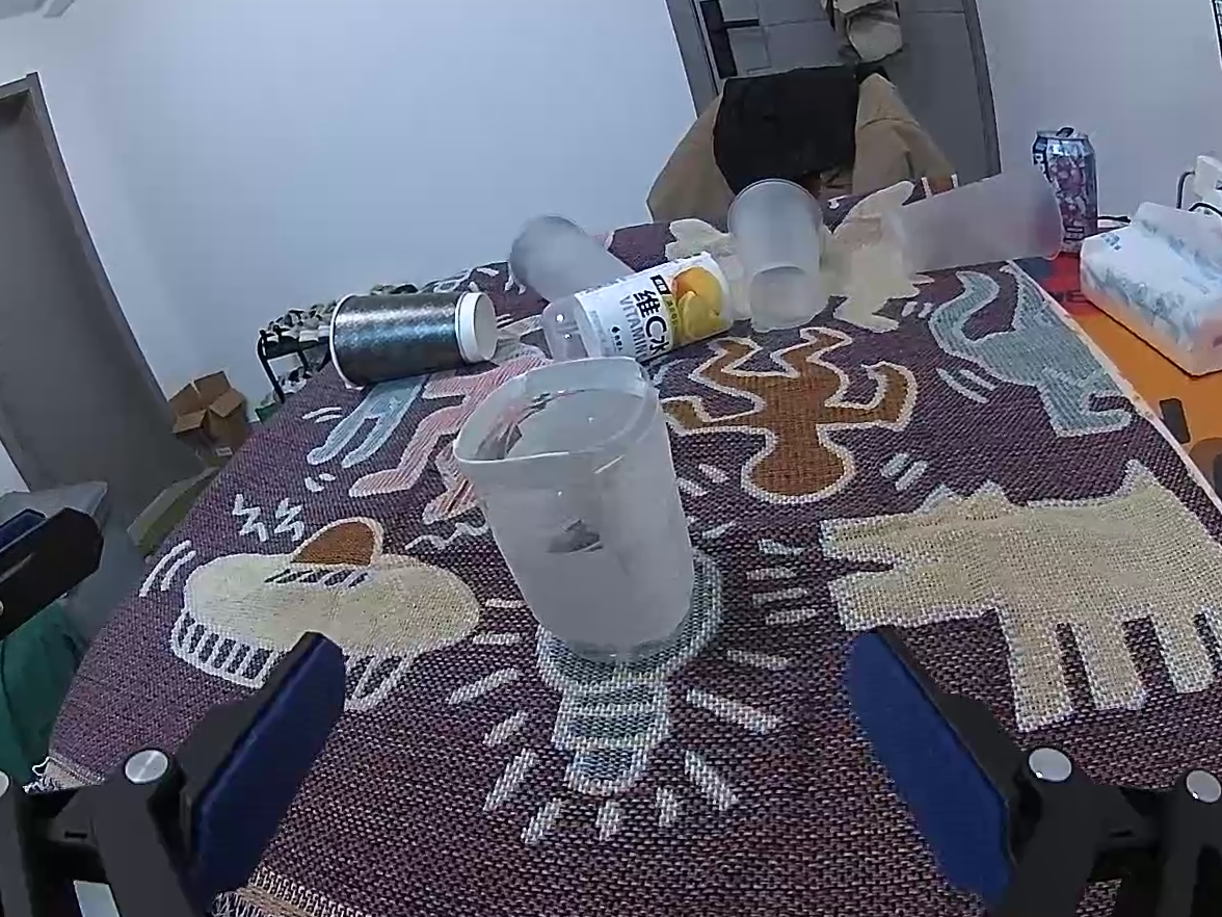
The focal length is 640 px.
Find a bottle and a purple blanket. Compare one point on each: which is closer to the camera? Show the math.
Bottle: at (647, 320), depth ~ 43.2 cm
Purple blanket: at (803, 778), depth ~ 18.0 cm
Compare the depths: 18.0 < 43.2
Answer: purple blanket
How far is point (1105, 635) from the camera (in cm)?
17.4
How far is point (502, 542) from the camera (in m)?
0.215
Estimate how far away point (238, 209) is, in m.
1.968
